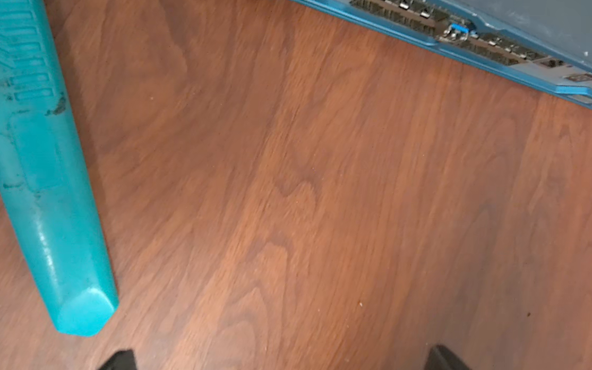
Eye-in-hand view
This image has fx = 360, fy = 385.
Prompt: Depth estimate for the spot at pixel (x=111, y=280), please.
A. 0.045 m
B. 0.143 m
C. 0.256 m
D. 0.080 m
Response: B

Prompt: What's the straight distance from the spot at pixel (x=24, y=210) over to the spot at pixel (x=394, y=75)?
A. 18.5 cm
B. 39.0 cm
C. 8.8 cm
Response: A

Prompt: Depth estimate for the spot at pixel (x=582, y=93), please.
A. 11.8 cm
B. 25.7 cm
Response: B

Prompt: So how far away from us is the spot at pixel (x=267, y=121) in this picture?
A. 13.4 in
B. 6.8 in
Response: B

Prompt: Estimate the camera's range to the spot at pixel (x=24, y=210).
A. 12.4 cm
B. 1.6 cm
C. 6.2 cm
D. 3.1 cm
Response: A

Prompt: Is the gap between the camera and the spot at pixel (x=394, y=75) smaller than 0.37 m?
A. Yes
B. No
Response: A

